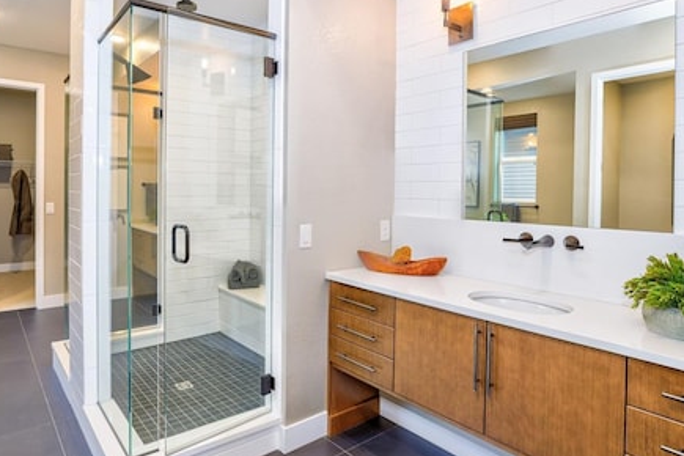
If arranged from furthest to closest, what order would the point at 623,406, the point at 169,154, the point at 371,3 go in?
the point at 371,3, the point at 169,154, the point at 623,406

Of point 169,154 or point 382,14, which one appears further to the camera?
point 382,14

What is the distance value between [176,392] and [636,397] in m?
1.95

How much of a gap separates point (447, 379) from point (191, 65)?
6.15ft

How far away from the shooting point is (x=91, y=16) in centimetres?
220

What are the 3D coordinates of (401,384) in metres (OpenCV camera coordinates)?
(0.27, 0.72, 2.15)

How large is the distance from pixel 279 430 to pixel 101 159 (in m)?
1.71

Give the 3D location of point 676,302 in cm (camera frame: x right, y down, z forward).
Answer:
(102, 22, 148)

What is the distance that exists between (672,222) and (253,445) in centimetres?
206

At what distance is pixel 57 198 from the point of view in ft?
15.0

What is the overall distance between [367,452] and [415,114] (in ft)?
6.12

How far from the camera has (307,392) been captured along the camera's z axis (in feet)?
7.88

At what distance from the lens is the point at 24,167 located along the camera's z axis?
20.6 feet

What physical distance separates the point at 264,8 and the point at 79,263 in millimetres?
2447

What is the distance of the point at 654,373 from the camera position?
4.63 ft

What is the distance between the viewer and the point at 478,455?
7.43ft

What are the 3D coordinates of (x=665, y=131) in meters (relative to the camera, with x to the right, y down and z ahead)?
(1.26, -0.39, 1.82)

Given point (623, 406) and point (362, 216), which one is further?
point (362, 216)

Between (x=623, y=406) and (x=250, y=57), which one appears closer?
(x=623, y=406)

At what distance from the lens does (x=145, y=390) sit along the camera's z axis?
6.98ft

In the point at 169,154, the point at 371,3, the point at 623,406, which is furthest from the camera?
the point at 371,3

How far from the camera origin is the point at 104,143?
7.39 ft

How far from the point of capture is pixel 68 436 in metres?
2.33
